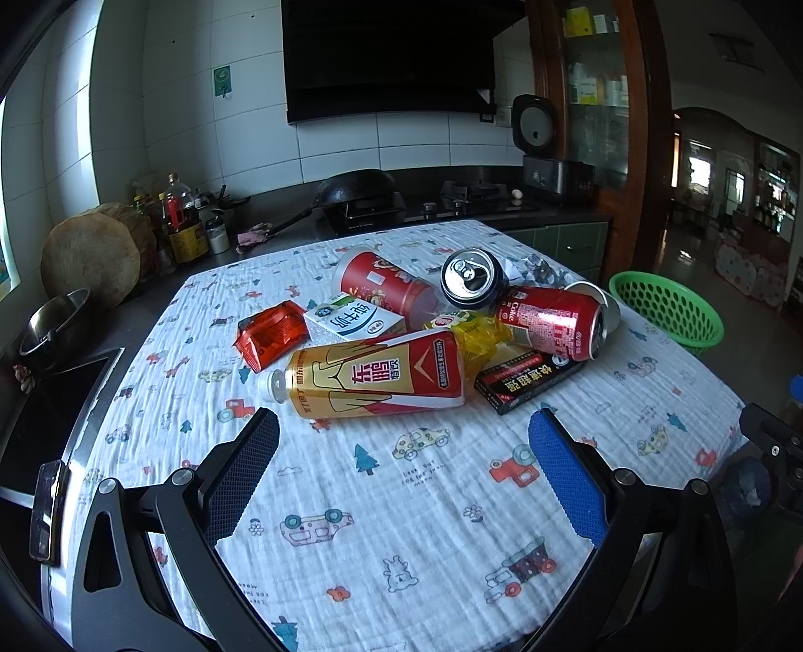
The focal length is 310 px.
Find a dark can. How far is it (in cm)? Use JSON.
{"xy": [472, 277], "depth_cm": 29.5}
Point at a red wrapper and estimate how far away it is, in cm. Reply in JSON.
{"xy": [274, 331], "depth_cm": 37.6}
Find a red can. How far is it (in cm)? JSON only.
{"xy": [558, 322], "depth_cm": 26.1}
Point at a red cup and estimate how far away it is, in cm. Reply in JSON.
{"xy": [364, 275], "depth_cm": 37.8}
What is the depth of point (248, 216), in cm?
109.0
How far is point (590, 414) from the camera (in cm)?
24.7
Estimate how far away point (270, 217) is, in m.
1.125
